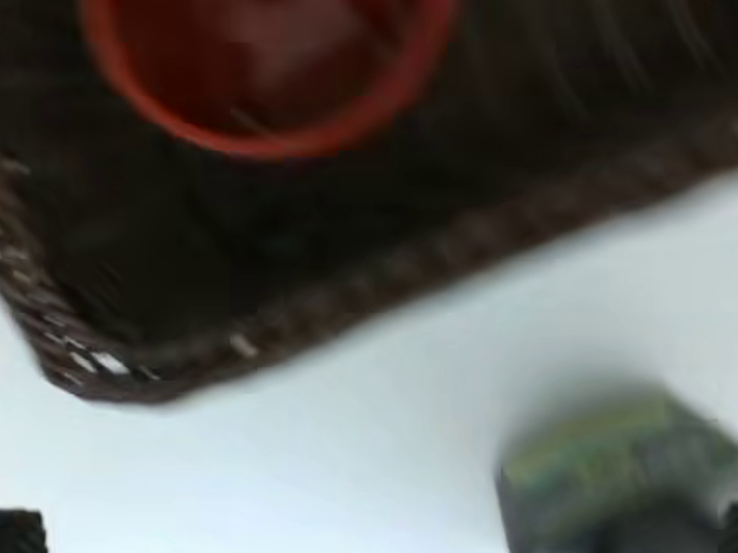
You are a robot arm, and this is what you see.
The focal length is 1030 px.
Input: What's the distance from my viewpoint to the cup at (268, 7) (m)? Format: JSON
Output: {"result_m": 0.318}
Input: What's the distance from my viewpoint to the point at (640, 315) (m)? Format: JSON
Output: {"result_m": 0.333}
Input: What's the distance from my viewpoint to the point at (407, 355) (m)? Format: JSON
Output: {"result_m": 0.338}
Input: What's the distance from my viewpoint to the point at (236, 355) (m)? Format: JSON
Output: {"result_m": 0.237}
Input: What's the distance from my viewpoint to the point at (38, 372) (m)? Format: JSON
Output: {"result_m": 0.346}
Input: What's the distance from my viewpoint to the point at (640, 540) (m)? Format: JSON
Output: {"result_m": 0.236}
